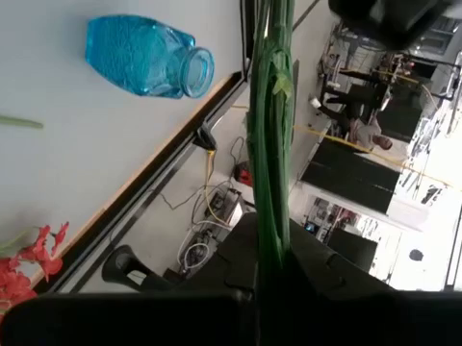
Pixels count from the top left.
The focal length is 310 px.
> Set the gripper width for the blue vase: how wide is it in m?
0.067 metres
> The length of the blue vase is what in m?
0.134 metres
